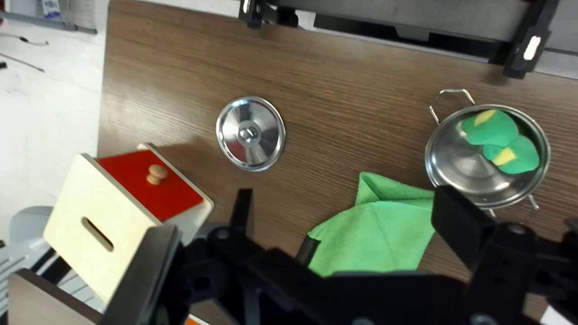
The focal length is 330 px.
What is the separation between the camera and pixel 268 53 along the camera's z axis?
1.361 ft

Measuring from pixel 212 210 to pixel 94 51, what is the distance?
1.350 m

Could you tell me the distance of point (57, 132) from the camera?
1.658 metres

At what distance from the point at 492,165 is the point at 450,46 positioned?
0.423 feet

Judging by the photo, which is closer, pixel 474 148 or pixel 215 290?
pixel 215 290

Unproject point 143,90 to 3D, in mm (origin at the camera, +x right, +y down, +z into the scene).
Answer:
(-222, -112, 503)

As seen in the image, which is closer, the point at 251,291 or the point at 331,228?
the point at 251,291

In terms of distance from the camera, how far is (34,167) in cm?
178.4

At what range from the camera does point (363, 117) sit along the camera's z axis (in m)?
0.381

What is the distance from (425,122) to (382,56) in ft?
0.280

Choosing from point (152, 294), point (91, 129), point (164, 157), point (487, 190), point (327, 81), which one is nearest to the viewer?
point (152, 294)

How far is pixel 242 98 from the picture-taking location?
0.435 meters

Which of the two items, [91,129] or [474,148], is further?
[91,129]

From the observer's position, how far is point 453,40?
33.6cm

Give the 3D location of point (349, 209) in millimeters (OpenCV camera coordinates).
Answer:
(73, 55, 401)

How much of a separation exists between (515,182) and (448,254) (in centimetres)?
10.3

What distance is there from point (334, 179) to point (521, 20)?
24.1cm

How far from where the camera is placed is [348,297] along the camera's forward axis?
0.264 ft

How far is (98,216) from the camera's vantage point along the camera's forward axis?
0.412 m

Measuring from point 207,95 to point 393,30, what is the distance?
0.255m

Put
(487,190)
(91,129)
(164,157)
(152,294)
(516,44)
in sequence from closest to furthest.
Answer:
1. (152,294)
2. (516,44)
3. (487,190)
4. (164,157)
5. (91,129)

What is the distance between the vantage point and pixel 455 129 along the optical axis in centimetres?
34.2

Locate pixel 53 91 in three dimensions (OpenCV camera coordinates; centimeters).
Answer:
(-114.3, -35.1, 161.1)
